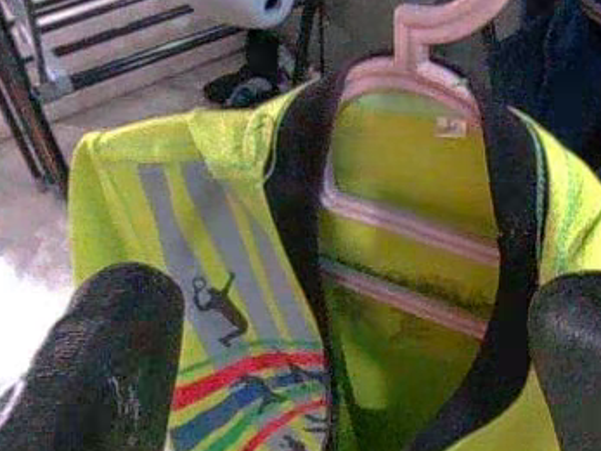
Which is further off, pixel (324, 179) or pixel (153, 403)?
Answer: pixel (324, 179)
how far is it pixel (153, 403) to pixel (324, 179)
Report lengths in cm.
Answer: 14.0
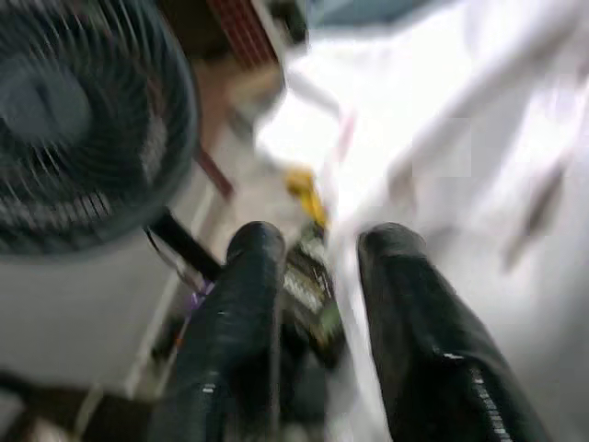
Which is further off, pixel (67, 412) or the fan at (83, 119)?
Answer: pixel (67, 412)
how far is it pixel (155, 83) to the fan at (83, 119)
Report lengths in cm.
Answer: 7.3
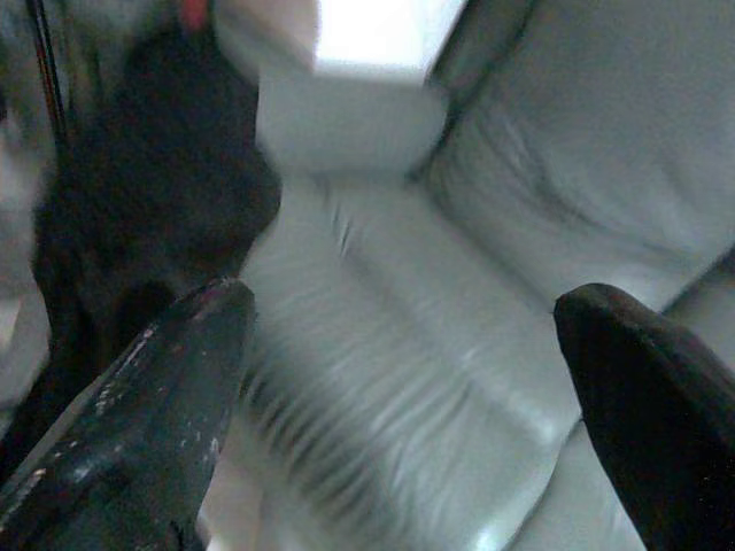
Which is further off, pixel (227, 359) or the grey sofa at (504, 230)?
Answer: grey sofa at (504, 230)
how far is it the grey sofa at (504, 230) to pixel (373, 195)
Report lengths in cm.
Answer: 25.3
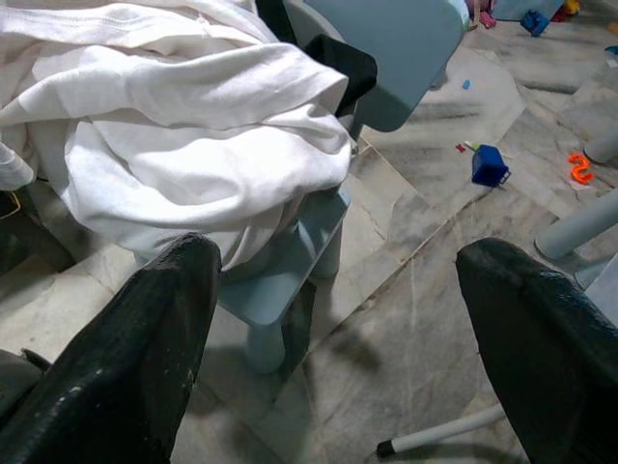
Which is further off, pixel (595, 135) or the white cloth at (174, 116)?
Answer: pixel (595, 135)
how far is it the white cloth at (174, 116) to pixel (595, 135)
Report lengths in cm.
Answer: 143.9
